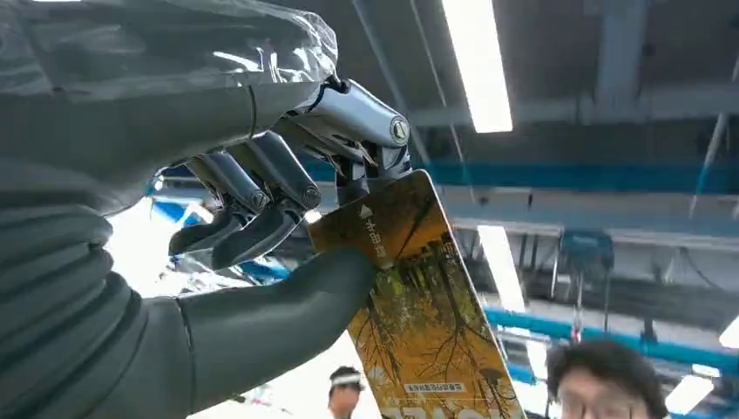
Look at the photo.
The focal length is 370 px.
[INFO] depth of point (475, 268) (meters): 3.522
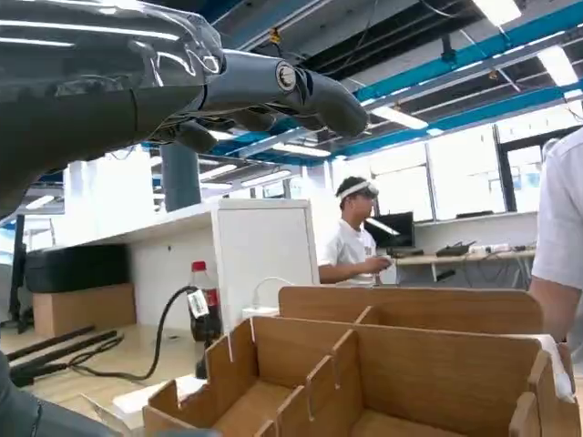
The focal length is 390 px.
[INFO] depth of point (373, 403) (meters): 0.231
